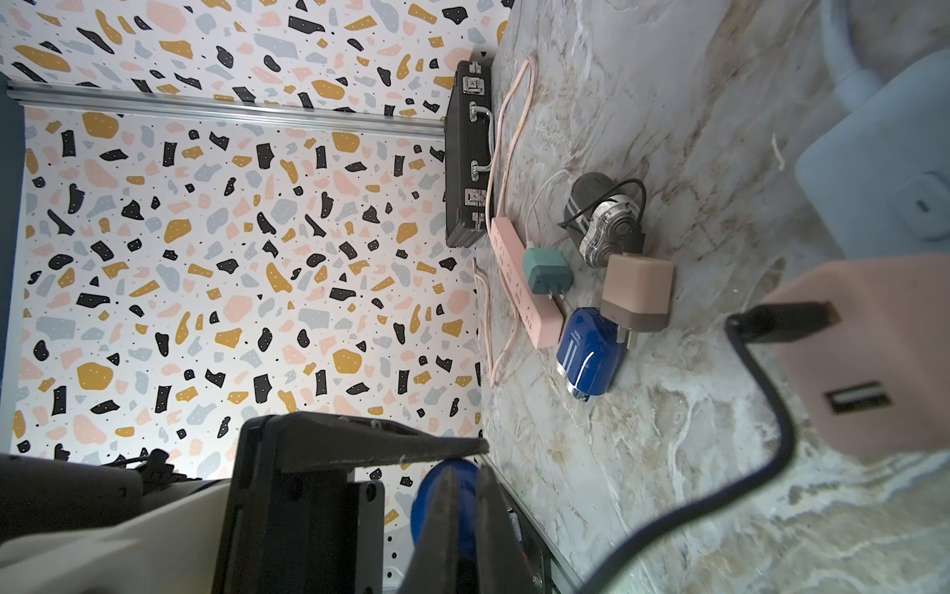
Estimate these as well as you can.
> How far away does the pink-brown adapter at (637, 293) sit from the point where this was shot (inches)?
8.4 in.
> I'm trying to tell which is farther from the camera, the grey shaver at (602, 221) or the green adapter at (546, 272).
The green adapter.
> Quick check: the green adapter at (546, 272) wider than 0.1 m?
No.
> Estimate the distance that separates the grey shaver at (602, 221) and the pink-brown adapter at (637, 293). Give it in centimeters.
5.7 cm.
